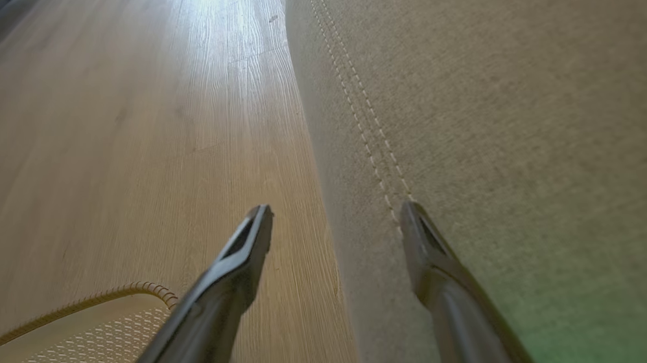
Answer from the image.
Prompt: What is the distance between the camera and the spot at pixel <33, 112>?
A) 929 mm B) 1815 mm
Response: A)

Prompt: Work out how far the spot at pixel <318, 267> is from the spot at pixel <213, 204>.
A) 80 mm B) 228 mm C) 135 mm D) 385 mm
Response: B)

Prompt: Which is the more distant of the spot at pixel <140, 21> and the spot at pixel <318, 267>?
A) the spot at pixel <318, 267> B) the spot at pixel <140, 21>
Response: B)

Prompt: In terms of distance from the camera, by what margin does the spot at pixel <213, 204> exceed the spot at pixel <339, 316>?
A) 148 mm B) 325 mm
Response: A)

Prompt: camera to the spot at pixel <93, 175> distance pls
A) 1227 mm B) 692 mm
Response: B)

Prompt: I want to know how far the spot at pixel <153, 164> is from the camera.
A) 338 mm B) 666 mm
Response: B)

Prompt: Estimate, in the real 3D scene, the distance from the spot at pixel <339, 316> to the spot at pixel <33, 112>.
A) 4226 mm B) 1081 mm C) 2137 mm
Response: B)

